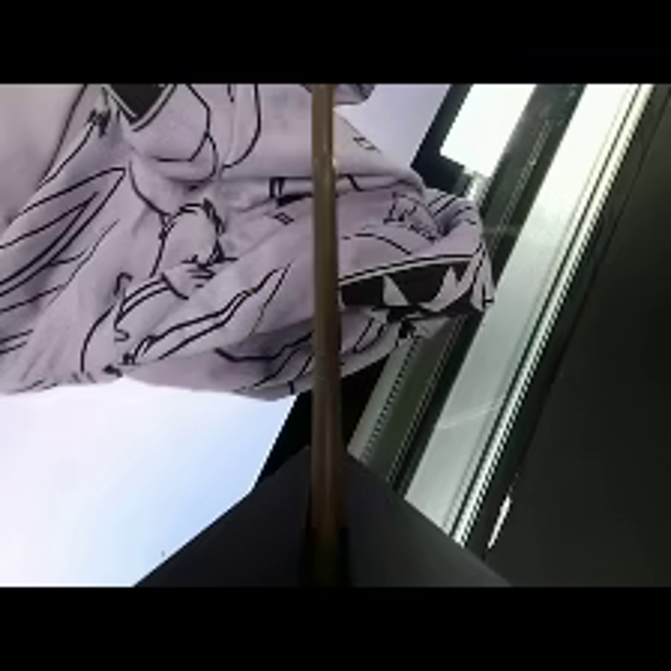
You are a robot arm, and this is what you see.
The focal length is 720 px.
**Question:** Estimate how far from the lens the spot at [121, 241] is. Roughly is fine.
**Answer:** 38 centimetres

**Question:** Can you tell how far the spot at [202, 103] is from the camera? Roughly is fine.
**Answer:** 37 centimetres

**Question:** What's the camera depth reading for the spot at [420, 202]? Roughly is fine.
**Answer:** 39 centimetres

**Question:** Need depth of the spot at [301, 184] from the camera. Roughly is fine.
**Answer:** 39 centimetres

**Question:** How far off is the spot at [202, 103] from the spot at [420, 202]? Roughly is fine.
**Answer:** 13 centimetres

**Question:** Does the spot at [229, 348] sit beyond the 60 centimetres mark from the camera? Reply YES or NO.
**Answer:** NO

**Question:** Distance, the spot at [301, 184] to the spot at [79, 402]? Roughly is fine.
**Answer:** 17 centimetres

